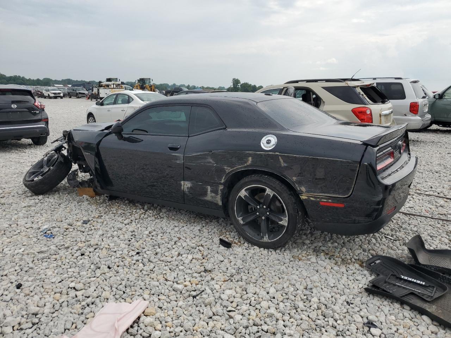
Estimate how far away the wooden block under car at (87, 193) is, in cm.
520.3
